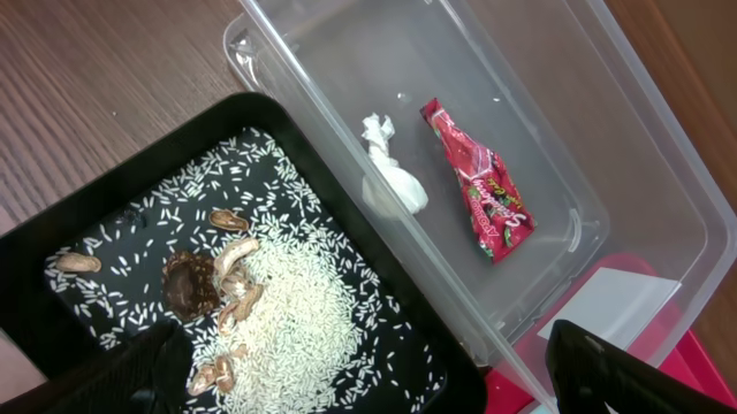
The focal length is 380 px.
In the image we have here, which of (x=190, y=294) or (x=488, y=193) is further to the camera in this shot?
(x=488, y=193)

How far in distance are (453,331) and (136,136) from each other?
259 millimetres

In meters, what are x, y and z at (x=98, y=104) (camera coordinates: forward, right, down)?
(0.239, -0.175, -0.067)

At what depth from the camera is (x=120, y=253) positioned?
0.772 ft

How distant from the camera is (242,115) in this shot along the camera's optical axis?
0.245 meters

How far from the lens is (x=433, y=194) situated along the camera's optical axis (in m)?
0.295

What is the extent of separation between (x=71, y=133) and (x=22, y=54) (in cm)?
5.6

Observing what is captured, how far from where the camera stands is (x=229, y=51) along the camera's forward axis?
262 millimetres

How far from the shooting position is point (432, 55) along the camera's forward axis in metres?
0.305

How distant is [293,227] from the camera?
265 mm

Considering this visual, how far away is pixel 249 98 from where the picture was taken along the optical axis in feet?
0.751

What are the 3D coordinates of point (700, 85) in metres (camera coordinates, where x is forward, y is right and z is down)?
(0.392, 0.352, -0.130)

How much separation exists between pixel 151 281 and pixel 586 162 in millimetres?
342

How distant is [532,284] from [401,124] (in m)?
0.174

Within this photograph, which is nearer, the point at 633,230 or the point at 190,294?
the point at 190,294

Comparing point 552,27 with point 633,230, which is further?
point 633,230

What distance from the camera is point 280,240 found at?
26.2cm
